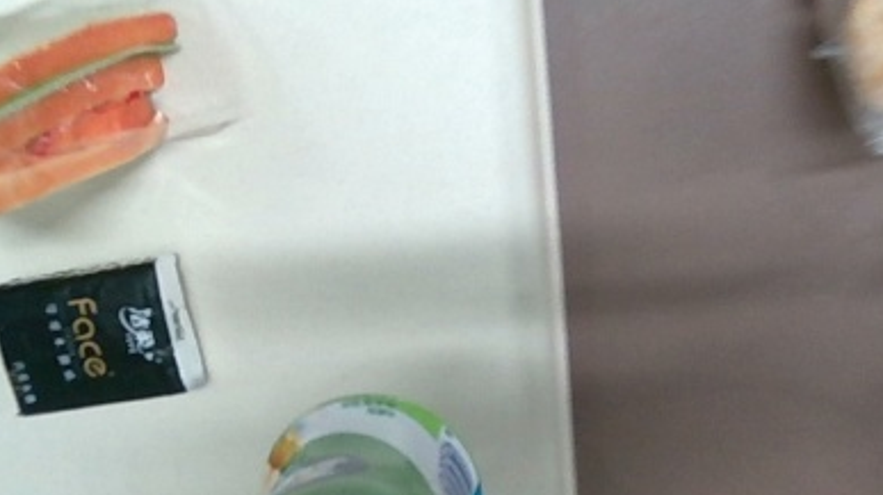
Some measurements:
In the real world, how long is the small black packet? 74 mm
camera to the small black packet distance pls 339 mm
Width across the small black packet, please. 52 mm
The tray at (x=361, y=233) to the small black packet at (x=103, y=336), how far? 107 mm
